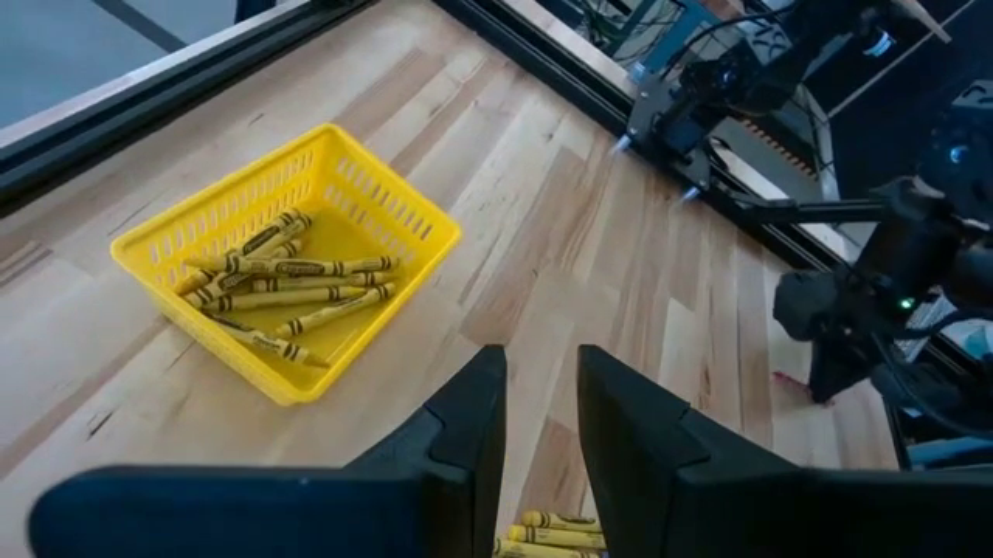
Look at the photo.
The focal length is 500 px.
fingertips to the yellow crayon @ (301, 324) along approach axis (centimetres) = 16.6
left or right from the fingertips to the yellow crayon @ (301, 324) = left
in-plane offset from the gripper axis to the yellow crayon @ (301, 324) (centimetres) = left by 12.5, down by 6.6
